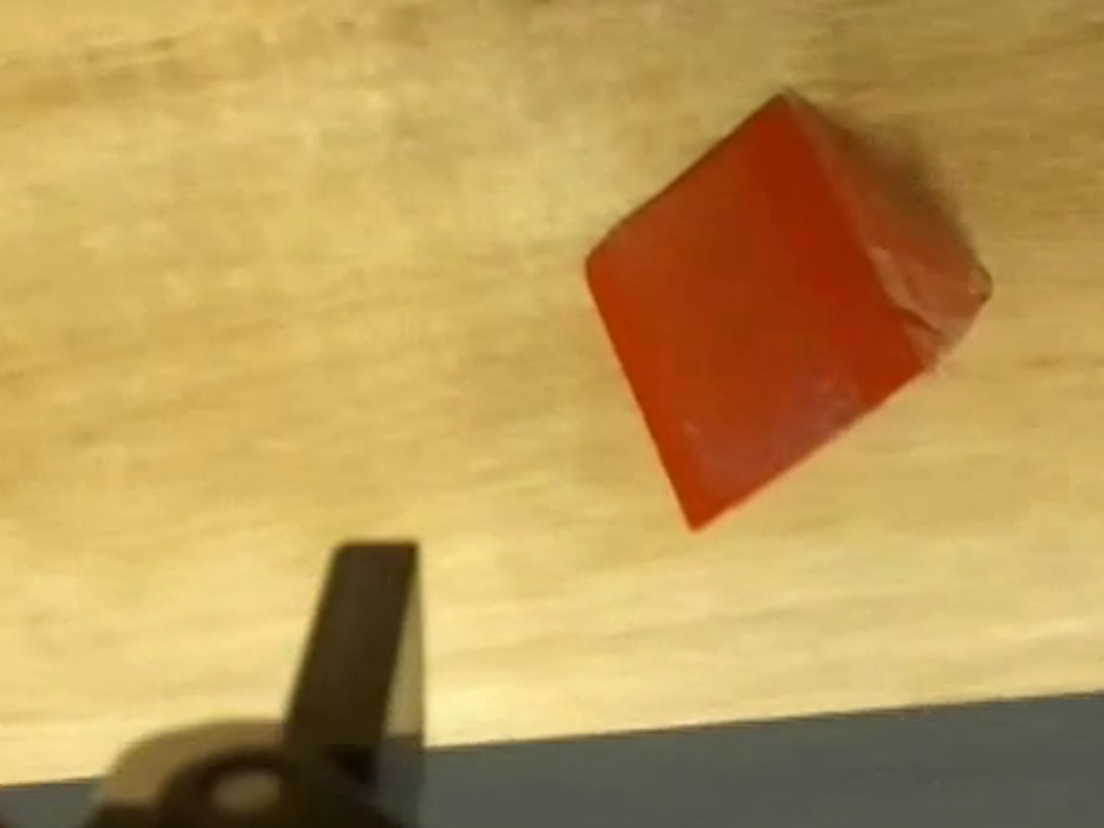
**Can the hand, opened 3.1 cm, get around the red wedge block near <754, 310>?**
No

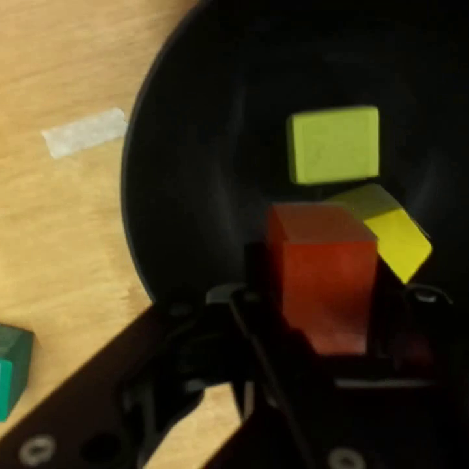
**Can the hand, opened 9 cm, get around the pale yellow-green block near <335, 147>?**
Yes

